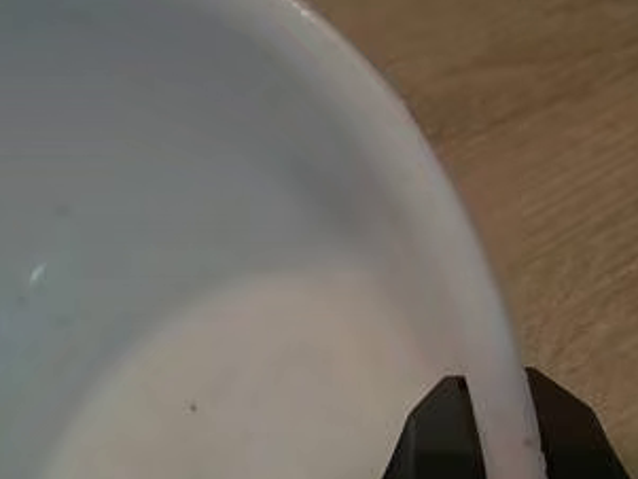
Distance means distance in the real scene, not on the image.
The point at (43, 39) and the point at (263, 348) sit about five centimetres from each other.
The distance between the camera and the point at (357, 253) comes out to eleven centimetres.
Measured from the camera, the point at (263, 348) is thirteen centimetres away.
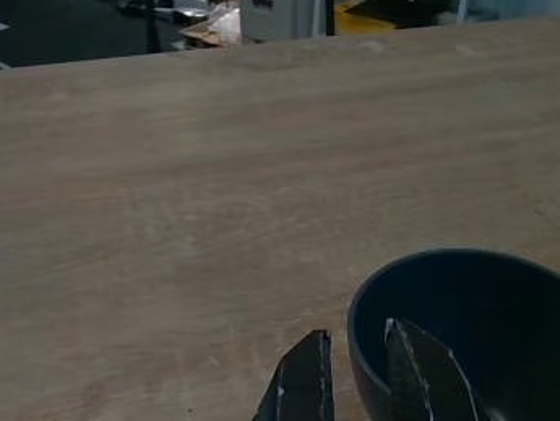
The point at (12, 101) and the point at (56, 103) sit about four centimetres from each other.
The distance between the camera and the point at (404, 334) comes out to ten centimetres.
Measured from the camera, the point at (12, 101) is fifty-six centimetres away.
